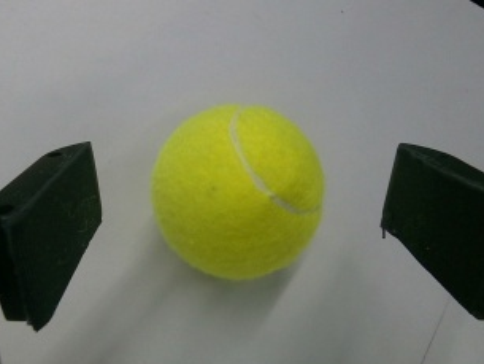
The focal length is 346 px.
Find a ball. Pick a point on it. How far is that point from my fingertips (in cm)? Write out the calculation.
Where the fingertips would meet: pixel (235, 175), depth ≈ 10.8 cm
Ball: pixel (239, 191), depth ≈ 10.4 cm
Ahead = object depth − fingertip depth = 10.4 − 10.8 = -0.4 cm
Right of the fingertips ≈ 0.1 cm
Down from the fingertips ≈ 0.5 cm
Distance = √(ahead² + right² + down²) = √((-0.4)² + 0.1² + 0.5²) = 0.6 cm
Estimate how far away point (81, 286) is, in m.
0.141
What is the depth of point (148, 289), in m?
0.144
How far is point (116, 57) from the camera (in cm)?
20.1
